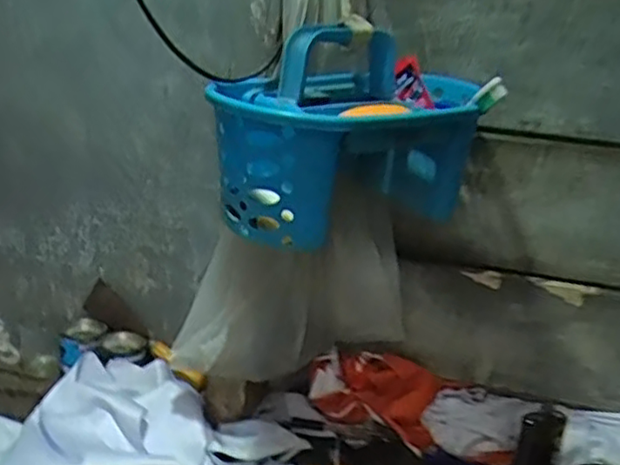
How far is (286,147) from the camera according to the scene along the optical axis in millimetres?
452

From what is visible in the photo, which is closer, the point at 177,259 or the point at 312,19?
the point at 312,19

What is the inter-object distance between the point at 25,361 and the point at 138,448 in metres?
0.27

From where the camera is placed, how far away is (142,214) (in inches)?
28.03

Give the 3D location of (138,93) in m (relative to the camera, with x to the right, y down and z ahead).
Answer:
(-0.177, -0.143, 0.676)

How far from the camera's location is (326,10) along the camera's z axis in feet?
1.82

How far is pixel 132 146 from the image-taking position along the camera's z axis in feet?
2.26

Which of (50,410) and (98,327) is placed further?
(98,327)

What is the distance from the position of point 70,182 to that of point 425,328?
413 mm

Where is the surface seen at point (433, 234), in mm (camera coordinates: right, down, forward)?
(122, 2, 654)

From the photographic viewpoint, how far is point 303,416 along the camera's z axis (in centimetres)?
71.2

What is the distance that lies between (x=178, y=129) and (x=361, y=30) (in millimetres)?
239

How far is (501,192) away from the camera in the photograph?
634mm

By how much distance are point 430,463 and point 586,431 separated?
167 mm

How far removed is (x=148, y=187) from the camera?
695 millimetres

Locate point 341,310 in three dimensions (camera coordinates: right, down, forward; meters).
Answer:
(0.033, 0.080, 0.673)

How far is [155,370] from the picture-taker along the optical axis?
0.69m

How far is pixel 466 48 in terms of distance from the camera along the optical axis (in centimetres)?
59.7

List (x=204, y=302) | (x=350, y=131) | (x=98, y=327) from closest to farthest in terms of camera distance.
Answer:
(x=350, y=131) < (x=204, y=302) < (x=98, y=327)

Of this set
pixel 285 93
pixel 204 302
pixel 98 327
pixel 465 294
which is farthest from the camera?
pixel 98 327

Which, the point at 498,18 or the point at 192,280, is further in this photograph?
the point at 192,280

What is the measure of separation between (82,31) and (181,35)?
0.11 m

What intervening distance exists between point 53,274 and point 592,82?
0.60 metres
